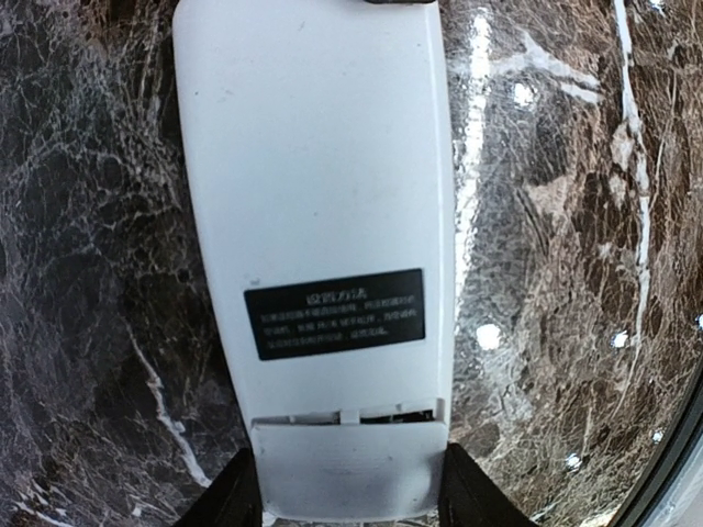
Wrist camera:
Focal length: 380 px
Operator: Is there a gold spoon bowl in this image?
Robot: no
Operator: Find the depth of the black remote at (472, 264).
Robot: no black remote in view
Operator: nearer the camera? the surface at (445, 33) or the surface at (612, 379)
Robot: the surface at (445, 33)
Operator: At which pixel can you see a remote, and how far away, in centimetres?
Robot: (319, 165), 6.8 cm
